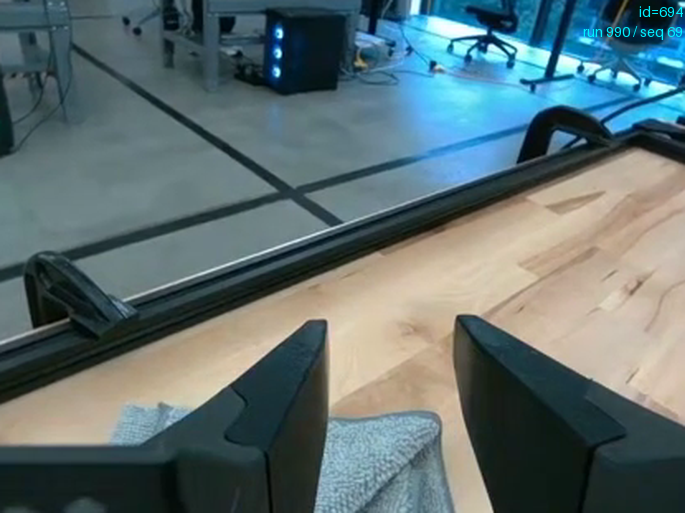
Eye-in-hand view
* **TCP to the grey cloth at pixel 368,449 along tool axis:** 9.5 centimeters
